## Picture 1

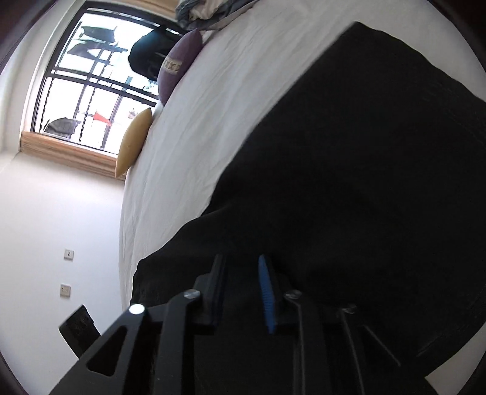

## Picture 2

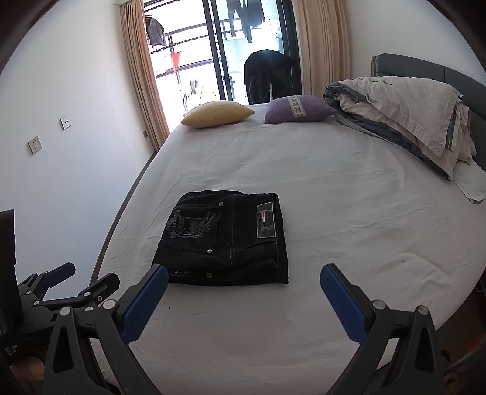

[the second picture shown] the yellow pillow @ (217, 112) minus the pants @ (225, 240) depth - 0.626 m.
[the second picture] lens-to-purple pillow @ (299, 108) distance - 0.946 m.
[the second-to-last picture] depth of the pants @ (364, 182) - 0.090 m.
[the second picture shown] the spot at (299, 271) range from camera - 0.334 m.
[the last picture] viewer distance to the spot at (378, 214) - 0.409 m.
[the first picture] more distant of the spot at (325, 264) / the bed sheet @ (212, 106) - The bed sheet @ (212, 106).
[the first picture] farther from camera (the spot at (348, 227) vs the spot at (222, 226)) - The spot at (222, 226).
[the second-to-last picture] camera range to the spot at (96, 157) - 1.751 m.
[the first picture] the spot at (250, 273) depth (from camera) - 0.135 m.
